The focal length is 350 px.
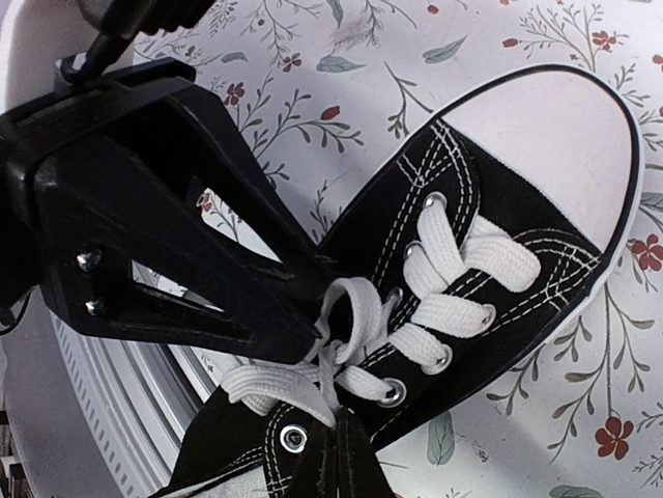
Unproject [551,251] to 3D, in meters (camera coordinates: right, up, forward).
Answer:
(0.060, -0.001, 0.084)

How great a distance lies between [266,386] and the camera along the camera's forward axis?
0.094m

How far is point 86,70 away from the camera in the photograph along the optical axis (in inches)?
2.89

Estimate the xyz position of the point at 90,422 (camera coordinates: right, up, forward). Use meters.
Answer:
(-0.220, -0.159, 0.240)

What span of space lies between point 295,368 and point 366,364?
2.2 centimetres

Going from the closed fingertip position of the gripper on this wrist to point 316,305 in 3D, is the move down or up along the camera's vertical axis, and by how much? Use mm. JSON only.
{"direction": "up", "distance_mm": 35}

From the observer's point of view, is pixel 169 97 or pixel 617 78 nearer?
pixel 169 97

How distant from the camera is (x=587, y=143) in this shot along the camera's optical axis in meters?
0.083

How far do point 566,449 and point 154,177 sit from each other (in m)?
0.166

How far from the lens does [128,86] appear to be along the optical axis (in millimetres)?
95

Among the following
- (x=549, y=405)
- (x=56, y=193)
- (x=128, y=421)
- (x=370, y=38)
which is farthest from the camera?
(x=128, y=421)

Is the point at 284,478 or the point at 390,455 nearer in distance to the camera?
the point at 284,478

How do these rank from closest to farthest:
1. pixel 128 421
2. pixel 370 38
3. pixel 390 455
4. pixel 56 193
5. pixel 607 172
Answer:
pixel 56 193
pixel 607 172
pixel 390 455
pixel 370 38
pixel 128 421

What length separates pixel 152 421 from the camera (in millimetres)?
203

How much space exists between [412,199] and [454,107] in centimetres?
3.8

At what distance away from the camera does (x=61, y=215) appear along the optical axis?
0.208ft

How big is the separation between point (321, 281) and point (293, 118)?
0.120 meters

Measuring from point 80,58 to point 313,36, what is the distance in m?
0.156

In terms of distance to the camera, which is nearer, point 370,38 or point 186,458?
point 186,458

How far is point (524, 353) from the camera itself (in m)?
0.092

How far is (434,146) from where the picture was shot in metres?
0.112

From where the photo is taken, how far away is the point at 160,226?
72mm

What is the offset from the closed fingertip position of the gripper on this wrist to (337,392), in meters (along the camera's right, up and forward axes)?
(0.000, 0.011, 0.001)

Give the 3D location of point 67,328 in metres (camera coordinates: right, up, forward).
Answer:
(-0.267, -0.082, 0.280)

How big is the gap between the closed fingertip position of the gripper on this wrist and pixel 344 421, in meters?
0.011

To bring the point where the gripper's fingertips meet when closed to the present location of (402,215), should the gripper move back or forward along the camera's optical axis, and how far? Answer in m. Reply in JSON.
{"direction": "forward", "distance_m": 0.025}

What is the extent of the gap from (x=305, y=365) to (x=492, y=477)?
0.094 metres
